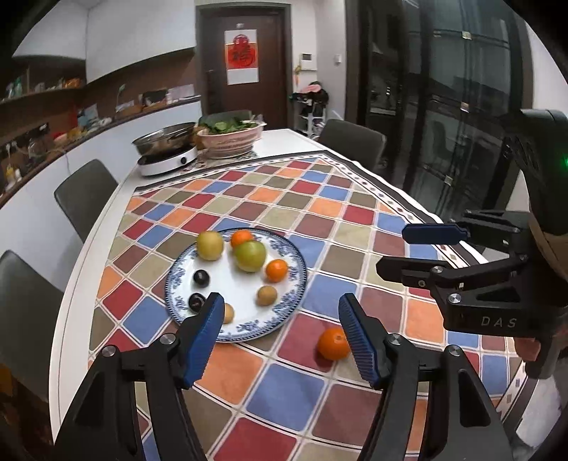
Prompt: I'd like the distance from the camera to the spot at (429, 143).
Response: Roughly 1088 mm.

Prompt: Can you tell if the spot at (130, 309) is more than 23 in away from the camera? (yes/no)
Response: No.

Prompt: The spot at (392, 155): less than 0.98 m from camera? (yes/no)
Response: No.

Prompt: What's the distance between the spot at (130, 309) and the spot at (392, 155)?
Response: Roughly 1857 mm.

